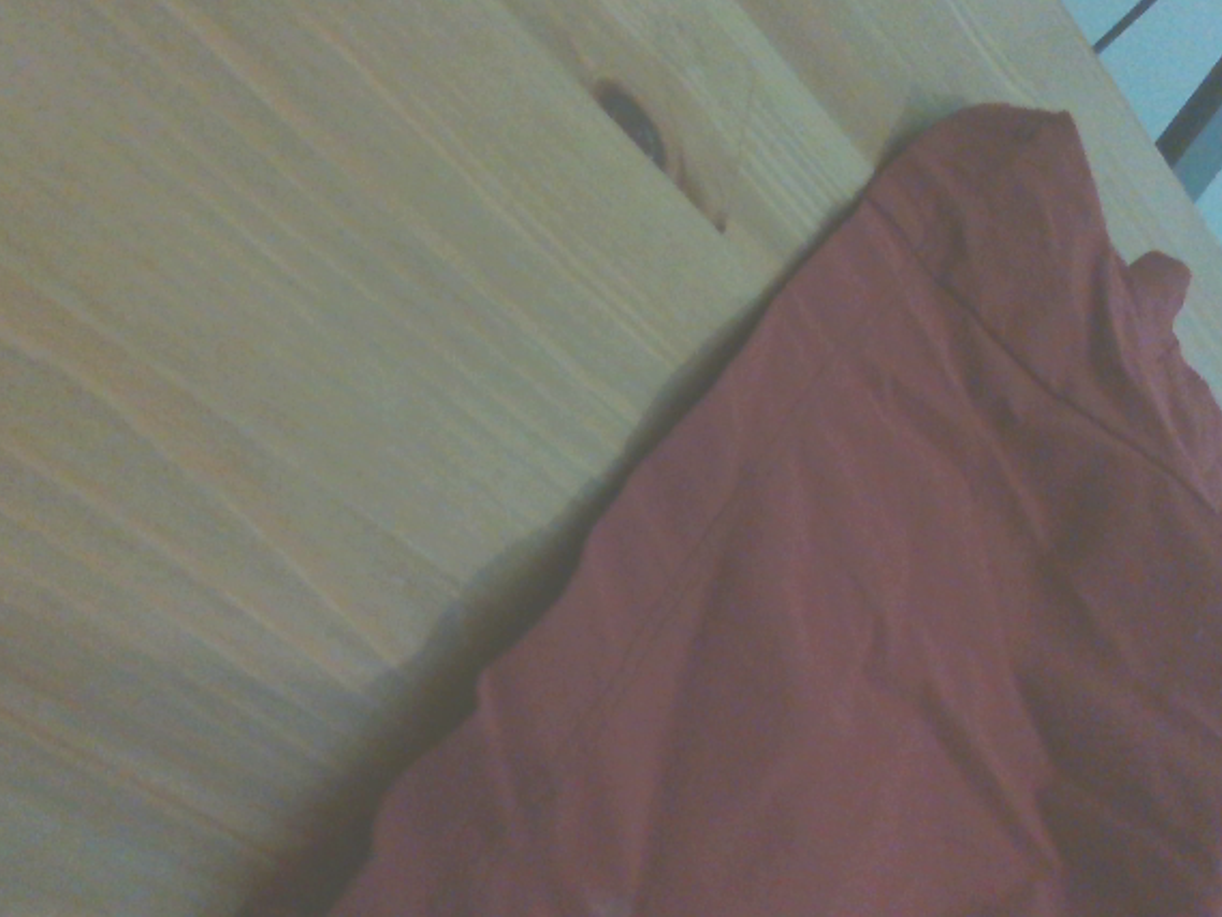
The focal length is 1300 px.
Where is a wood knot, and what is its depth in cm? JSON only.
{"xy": [634, 123], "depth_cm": 23.2}
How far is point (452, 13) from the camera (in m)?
0.203
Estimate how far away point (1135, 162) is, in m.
0.453
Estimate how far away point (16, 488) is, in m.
0.133
